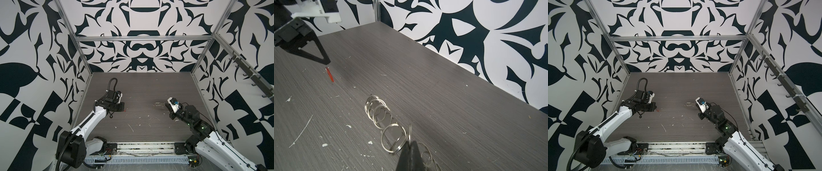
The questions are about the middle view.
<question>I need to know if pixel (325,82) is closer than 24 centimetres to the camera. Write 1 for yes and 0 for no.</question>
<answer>0</answer>
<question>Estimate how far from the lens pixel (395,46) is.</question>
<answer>Approximately 60.0 centimetres</answer>
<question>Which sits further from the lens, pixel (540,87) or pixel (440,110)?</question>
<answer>Pixel (540,87)</answer>
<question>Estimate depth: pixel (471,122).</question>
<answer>Approximately 36.6 centimetres</answer>
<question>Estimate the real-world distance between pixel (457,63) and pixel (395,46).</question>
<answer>Approximately 35.4 centimetres</answer>
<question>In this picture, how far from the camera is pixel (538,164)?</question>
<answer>Approximately 31.3 centimetres</answer>
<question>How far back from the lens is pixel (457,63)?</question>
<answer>Approximately 61.0 centimetres</answer>
